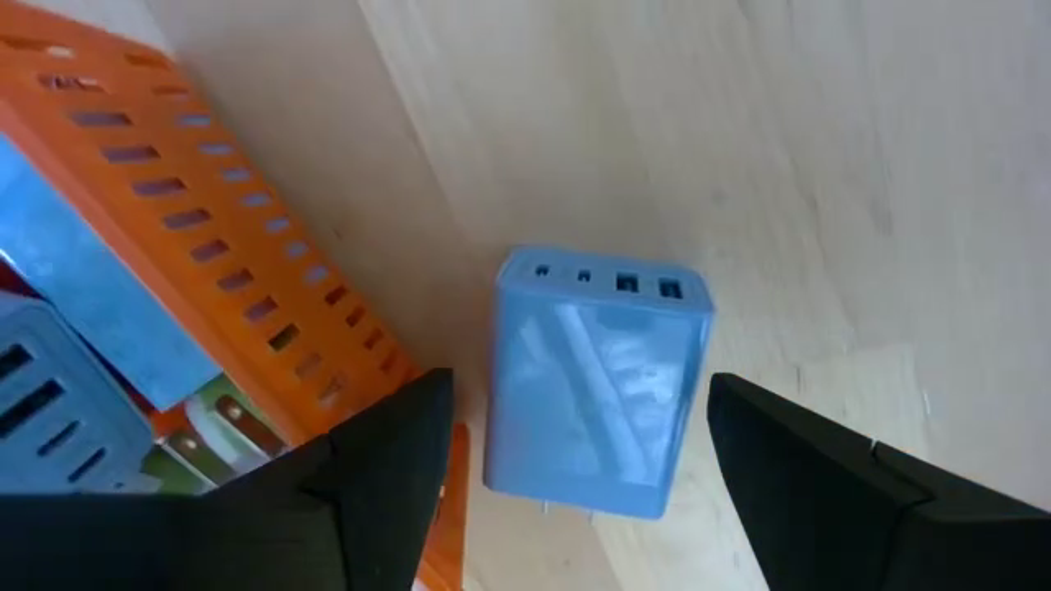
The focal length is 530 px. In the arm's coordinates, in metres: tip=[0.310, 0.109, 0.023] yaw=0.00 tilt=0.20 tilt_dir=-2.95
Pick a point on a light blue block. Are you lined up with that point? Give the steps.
Light blue block: pixel (600, 386)
Where the gripper would land: (582, 381)
Error right in the image ≈ 0.004 m
Error up in the image ≈ -0.001 m
Image right, in the arm's axes = (cos(yaw), sin(yaw)) = (cos(0.00), sin(0.00)) = (1.000, 0.000)
Image up, in the arm's axes = (-sin(yaw), cos(yaw)) = (0.000, 1.000)
Move = error right × image right + error up × image up = 0.004 × (1.000, 0.000) + (-0.001) × (0.000, 1.000) = (0.004, -0.001) m
Goal = tip + move = (0.310, 0.109) + (0.004, -0.001) = (0.314, 0.108) m
Distance to move = √(0.004² + (-0.001)²) = 0.004 m
Lined up (within 0.02 m)? 0.004 < 0.02, so yes
